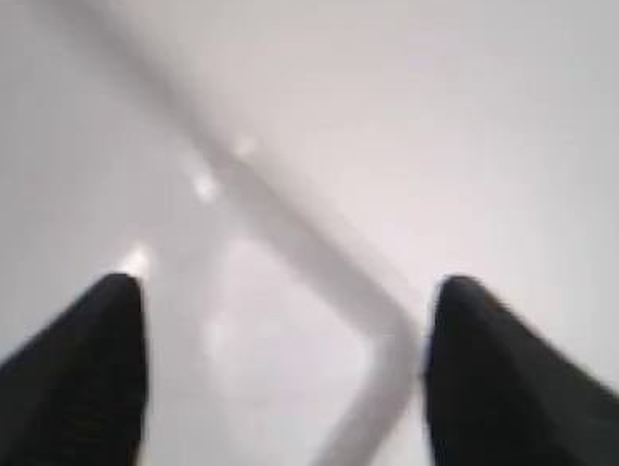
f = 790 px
[request] how far away is the spot at pixel (71,23) from the camera in this shot
[reply] Approximately 0.222 m.
[request] From this vantage point, how far off is the spot at pixel (79,194)?
[reply] Approximately 0.234 m.
[request] Which one is more in the foreground, the spot at pixel (597,87) or the spot at pixel (283,359)?
[reply] The spot at pixel (283,359).
